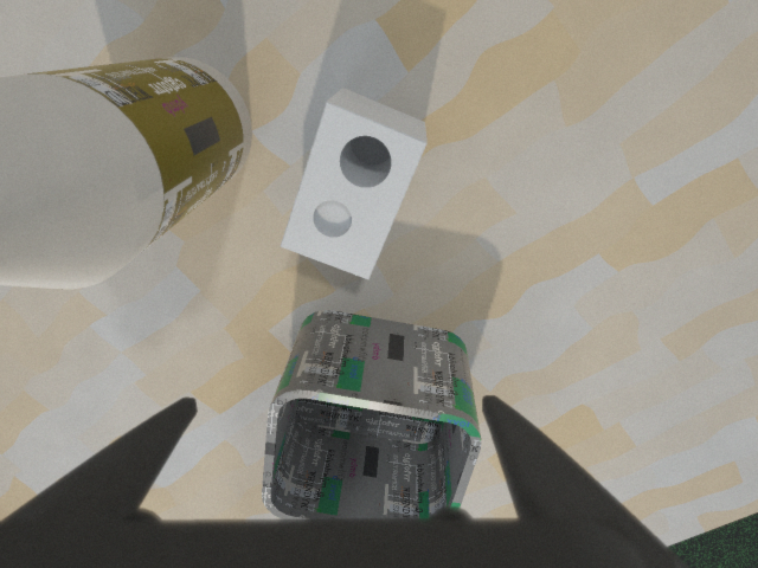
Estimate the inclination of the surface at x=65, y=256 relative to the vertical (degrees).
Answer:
30°.
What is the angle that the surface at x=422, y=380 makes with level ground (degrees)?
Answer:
90°.
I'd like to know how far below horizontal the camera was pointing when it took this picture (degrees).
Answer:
63°.
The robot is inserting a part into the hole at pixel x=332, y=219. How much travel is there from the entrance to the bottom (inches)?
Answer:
0.2 inches.
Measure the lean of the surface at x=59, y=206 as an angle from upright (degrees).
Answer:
30°.
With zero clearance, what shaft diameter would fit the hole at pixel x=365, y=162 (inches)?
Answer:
0.9 inches.
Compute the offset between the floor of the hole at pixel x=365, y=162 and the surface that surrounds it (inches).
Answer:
1.6 inches.
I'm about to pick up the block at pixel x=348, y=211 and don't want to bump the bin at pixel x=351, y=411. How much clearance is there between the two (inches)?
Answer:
2.0 inches.
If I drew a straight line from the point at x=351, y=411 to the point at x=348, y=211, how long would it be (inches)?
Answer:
6.3 inches.
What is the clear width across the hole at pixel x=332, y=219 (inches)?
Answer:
0.7 inches.
